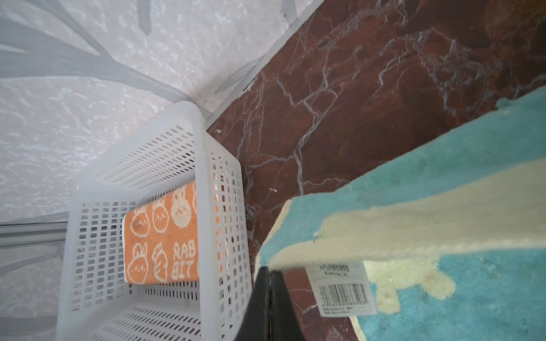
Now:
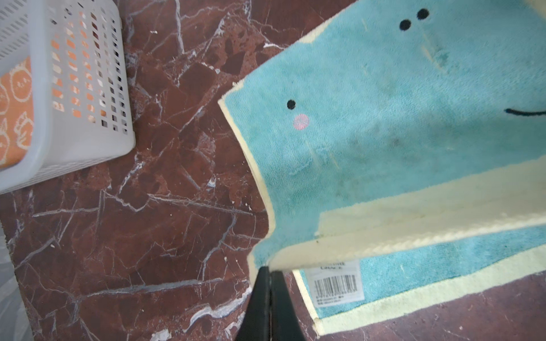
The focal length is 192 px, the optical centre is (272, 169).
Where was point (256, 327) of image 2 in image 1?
on the gripper
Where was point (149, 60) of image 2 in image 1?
[268, 219]
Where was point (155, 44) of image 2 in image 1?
[275, 203]
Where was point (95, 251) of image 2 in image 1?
out of view
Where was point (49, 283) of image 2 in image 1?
out of view
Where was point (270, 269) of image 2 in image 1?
on the gripper
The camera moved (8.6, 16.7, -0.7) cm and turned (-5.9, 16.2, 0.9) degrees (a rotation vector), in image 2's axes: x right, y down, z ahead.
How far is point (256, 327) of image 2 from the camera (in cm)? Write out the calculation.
In image 1: it moves with the camera, so can't triangulate
Depth ≈ 6.1 cm
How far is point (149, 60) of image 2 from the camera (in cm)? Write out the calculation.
In image 1: (268, 219)
Lens distortion: small, but non-square pixels can throw off triangulation
Depth ≈ 24.9 cm
